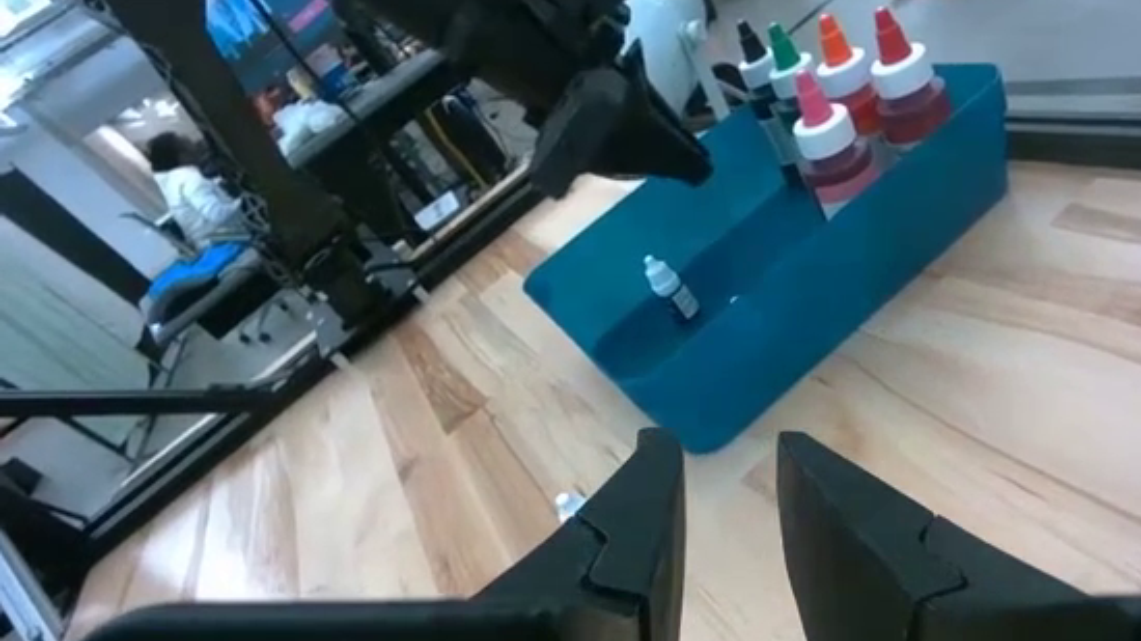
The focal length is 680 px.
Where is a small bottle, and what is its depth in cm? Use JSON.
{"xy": [660, 276], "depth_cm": 41.6}
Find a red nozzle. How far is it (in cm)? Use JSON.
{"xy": [893, 42], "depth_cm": 32.0}
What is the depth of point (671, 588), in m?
0.08
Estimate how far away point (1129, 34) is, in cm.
185.4
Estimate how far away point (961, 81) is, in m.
0.35
